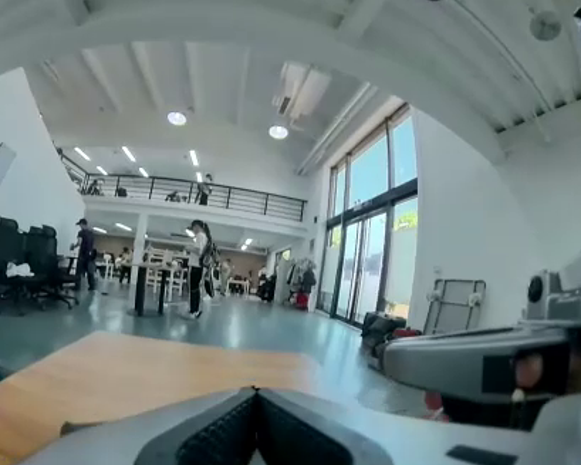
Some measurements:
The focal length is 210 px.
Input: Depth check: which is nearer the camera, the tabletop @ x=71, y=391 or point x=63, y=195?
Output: the tabletop @ x=71, y=391
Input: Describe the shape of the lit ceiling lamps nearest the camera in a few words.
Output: round
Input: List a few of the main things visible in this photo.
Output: wooden tabletop, people, office chairs, glass doors, balcony railing
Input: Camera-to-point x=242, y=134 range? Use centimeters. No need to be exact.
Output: 566 cm
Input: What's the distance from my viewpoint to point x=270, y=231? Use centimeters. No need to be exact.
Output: 612 cm
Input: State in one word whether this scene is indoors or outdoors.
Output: indoors
